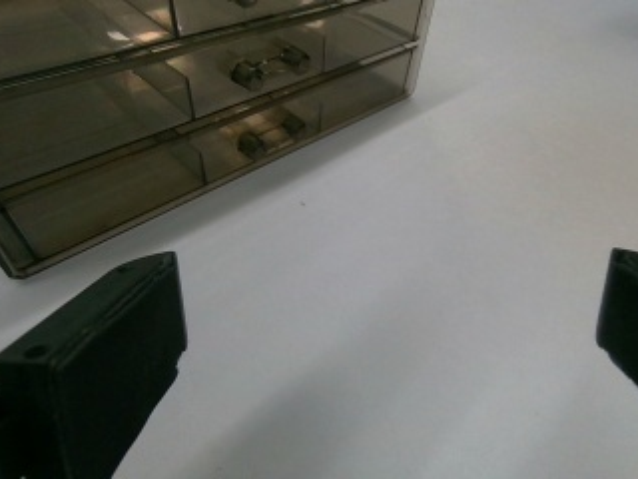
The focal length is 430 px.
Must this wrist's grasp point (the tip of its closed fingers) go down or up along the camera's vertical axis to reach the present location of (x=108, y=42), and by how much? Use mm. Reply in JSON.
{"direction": "up", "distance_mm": 70}

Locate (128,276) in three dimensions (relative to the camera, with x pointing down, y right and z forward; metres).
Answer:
(0.007, -0.034, 0.079)

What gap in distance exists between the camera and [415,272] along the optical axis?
0.603 feet

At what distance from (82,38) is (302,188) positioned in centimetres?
10.7

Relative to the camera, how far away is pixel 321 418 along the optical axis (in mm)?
141

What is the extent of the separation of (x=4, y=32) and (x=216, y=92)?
0.232 feet

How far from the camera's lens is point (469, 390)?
0.493 ft

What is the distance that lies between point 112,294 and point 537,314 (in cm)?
16.1

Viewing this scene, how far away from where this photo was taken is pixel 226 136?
0.194 metres

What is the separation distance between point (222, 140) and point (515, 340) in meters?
0.148

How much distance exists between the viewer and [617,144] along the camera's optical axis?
0.264 metres

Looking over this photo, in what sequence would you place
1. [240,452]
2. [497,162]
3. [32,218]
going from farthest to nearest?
[497,162], [32,218], [240,452]

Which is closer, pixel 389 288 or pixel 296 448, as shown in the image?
pixel 296 448

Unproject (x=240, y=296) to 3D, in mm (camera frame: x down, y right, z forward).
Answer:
(22, -30, 170)

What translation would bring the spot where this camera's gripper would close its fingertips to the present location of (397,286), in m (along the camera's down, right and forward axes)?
(0.012, 0.016, 0.066)

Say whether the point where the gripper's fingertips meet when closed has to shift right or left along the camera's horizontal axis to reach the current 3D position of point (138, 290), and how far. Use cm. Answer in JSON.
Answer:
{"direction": "left", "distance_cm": 4.7}

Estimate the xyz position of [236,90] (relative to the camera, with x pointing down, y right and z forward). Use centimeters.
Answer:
(-6.2, -3.4, 18.3)

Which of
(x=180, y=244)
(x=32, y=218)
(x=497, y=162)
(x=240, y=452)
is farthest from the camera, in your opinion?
(x=497, y=162)

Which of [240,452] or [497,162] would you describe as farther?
[497,162]

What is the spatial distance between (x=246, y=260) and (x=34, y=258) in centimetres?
7.7

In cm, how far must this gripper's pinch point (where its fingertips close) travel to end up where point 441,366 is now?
6.5

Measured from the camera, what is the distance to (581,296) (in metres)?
0.181

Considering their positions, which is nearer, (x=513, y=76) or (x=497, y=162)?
(x=497, y=162)

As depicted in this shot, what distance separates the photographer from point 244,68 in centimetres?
17.5

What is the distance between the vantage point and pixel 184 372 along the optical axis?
0.489 feet

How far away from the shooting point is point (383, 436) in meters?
0.139

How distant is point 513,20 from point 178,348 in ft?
1.422
